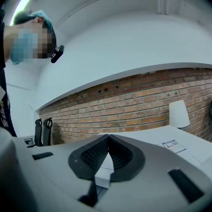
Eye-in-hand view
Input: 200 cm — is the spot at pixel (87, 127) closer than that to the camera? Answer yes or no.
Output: Yes.
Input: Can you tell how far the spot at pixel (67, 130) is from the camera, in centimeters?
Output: 83.2 cm.
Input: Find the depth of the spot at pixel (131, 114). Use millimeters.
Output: 529 mm.
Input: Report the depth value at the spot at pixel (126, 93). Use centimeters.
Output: 55.8 cm.
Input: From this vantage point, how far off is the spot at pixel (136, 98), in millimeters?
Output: 520 mm.
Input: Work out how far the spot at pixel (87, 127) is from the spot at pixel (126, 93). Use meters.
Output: 0.555 m.
